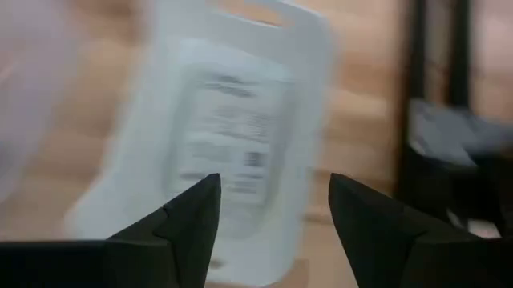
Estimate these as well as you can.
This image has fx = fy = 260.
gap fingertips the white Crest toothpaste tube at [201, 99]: Not in frame.
